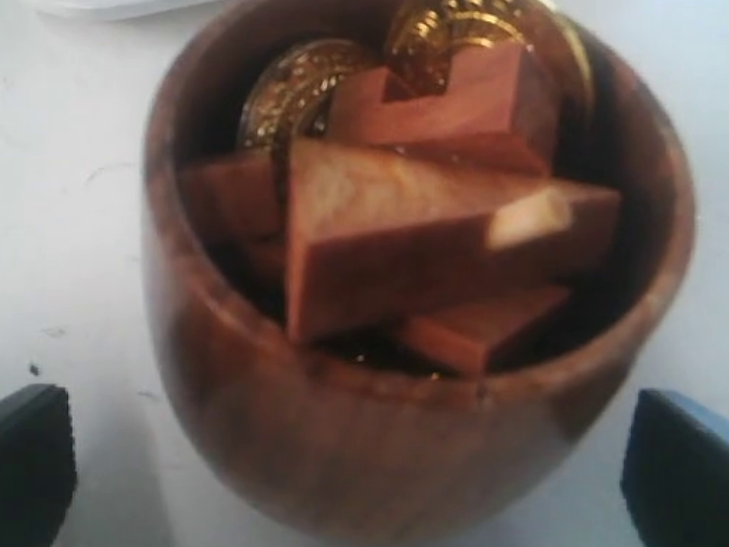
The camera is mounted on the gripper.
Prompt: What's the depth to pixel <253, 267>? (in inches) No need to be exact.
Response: 4 in

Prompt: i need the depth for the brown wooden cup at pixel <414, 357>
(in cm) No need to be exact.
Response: 8 cm

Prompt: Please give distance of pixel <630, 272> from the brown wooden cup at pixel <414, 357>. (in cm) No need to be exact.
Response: 3 cm

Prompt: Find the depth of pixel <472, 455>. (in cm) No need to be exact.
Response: 8 cm

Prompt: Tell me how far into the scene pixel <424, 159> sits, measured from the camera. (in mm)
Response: 93 mm

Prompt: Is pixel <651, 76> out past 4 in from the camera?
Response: Yes

